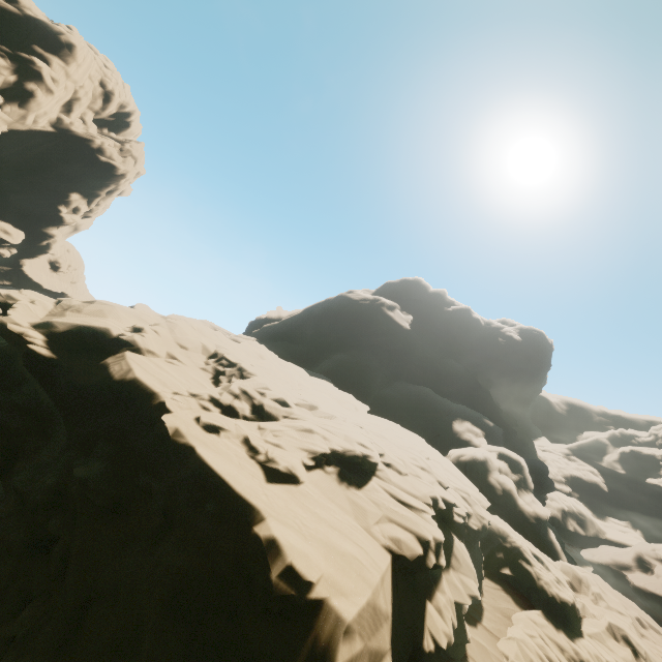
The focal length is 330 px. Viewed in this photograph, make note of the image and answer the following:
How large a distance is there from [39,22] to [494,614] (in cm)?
6985

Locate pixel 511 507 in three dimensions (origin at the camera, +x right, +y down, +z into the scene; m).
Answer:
(14.47, 14.14, 26.53)

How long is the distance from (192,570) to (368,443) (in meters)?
8.92

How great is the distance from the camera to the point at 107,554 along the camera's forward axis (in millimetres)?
9672

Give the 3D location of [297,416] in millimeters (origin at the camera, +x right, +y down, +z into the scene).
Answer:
(-1720, 4367, 16938)

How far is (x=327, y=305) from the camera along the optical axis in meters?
55.6

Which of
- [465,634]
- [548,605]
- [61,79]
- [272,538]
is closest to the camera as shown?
[272,538]

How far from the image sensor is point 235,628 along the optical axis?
25.2ft

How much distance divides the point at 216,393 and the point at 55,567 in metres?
7.40

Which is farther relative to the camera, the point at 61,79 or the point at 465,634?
the point at 61,79

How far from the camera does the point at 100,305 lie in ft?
63.3

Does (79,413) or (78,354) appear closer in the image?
(79,413)

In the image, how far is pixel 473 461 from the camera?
2756 centimetres

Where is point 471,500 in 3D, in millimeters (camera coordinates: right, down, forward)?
(8277, 9987, 19547)

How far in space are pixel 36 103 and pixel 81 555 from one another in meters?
54.2

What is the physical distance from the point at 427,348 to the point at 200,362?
135ft

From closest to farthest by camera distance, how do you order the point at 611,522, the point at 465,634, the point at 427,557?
the point at 427,557, the point at 465,634, the point at 611,522

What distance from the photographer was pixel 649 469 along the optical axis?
56156 mm

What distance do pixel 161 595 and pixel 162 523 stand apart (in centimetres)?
238

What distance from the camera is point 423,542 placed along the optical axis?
12.0 metres

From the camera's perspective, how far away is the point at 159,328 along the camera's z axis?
1802cm

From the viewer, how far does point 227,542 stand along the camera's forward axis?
29.6 feet

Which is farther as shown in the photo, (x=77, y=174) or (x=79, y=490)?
(x=77, y=174)
